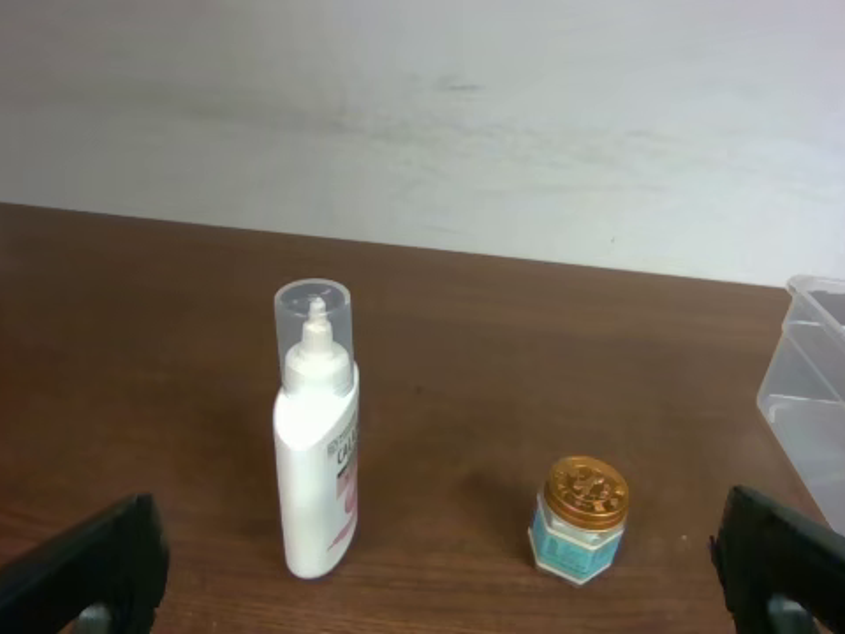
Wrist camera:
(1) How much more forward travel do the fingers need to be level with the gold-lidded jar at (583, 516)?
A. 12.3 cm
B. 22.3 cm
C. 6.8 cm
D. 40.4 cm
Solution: A. 12.3 cm
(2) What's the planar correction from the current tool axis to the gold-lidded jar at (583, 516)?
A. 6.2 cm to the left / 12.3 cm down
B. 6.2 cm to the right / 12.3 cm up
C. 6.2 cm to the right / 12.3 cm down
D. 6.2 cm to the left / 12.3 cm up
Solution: C. 6.2 cm to the right / 12.3 cm down
